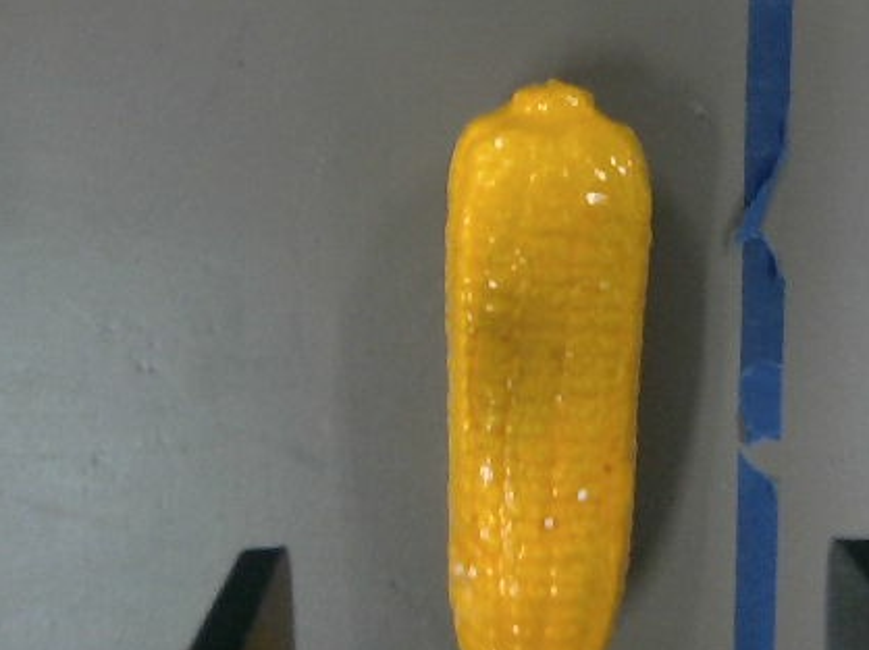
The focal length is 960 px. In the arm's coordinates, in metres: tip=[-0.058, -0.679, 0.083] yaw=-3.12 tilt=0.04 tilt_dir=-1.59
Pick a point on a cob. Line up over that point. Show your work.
Cob: pixel (547, 432)
Where the gripper would land: (545, 521)
Error right in the image ~ 0.000 m
Error up in the image ~ 0.018 m
Image right, in the arm's axes = (cos(yaw), sin(yaw)) = (cos(-3.12), sin(-3.12)) = (-1.000, -0.022)
Image up, in the arm's axes = (-sin(yaw), cos(yaw)) = (0.022, -1.000)
Move = error right * image right + error up * image up = 0.000 * (-1.000, -0.022) + 0.018 * (0.022, -1.000) = (0.000, -0.018) m
Target = tip + move = (-0.058, -0.679) + (0.000, -0.018) = (-0.058, -0.697) m
Length of the move = sqrt(0.000**2 + (-0.018)**2) = 0.018 m
Lined up to begin with (within 0.02 m)? 0.018 < 0.02, so yes
